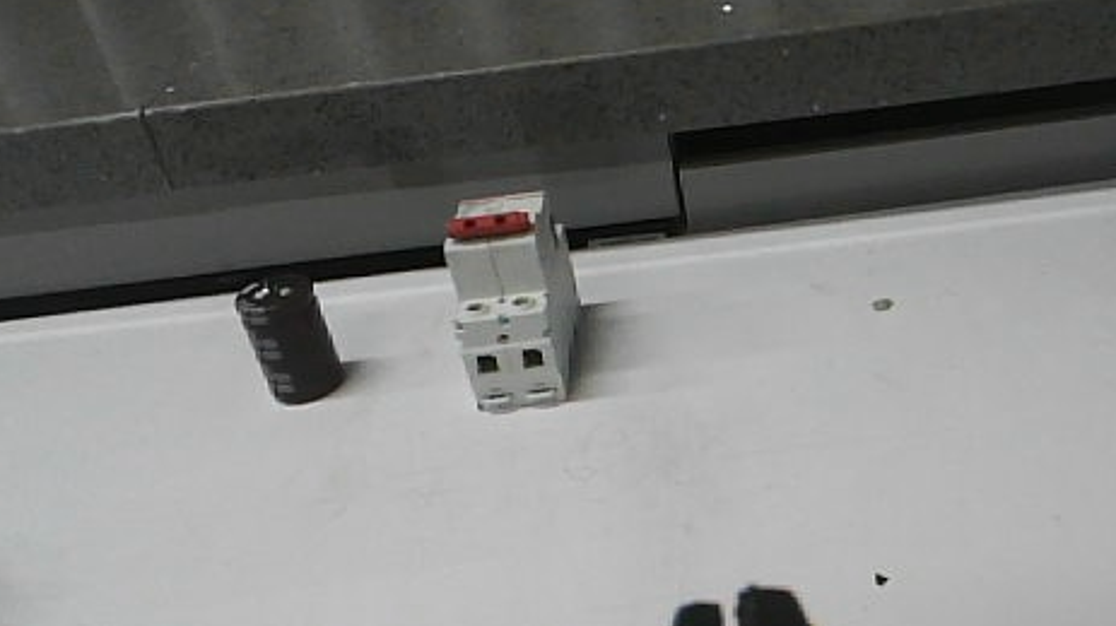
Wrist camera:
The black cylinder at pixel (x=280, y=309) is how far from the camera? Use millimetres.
about 469 millimetres
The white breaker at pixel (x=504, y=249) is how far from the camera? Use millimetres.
about 447 millimetres
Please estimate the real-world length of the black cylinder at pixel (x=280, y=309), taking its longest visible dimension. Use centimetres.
about 5.3 centimetres
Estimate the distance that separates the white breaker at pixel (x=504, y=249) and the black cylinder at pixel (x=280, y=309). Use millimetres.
about 97 millimetres
